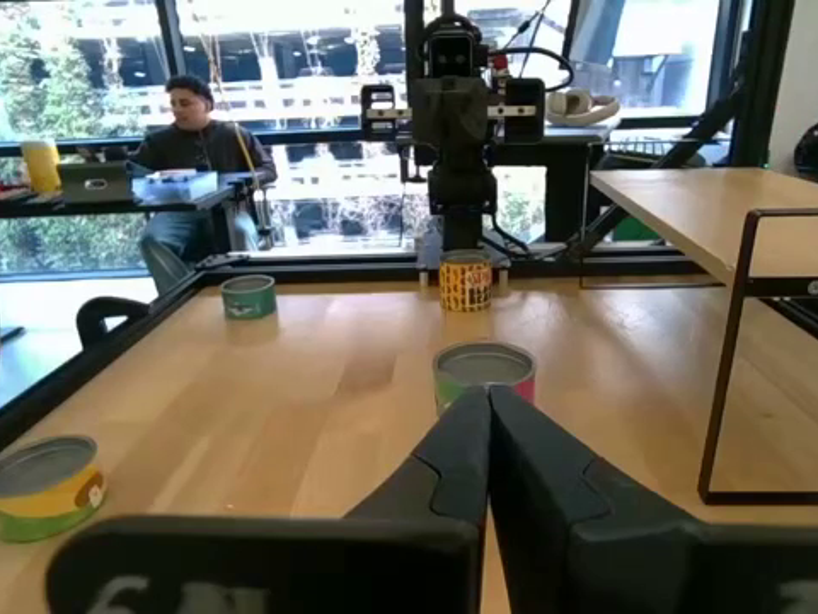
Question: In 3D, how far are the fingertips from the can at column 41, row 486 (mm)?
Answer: It's 338 mm.

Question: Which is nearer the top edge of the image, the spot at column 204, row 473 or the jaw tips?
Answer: The jaw tips are closer to the top edge than the spot at column 204, row 473.

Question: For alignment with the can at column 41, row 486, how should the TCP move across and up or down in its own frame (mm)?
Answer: Shift 244 mm to the left and 154 mm down.

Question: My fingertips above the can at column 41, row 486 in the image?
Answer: Yes.

